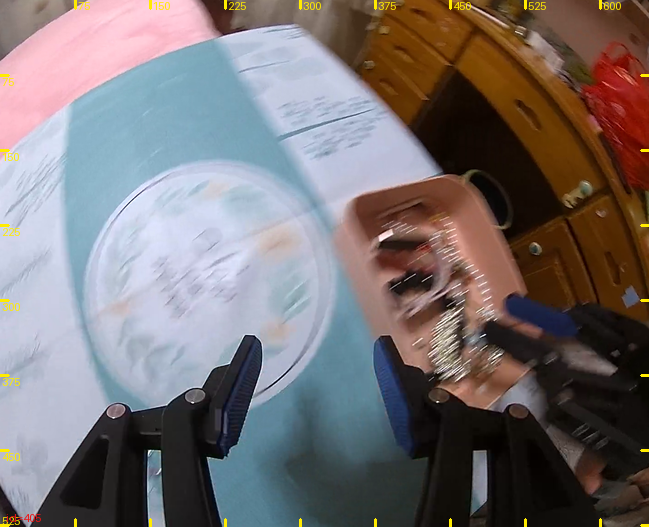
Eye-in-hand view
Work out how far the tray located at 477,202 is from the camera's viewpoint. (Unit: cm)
21.5 cm

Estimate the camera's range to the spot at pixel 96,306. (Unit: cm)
17.0 cm

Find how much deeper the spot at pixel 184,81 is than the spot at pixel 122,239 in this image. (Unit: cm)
6.1 cm

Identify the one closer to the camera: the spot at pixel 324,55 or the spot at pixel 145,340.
the spot at pixel 145,340

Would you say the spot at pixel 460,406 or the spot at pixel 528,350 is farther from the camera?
the spot at pixel 528,350

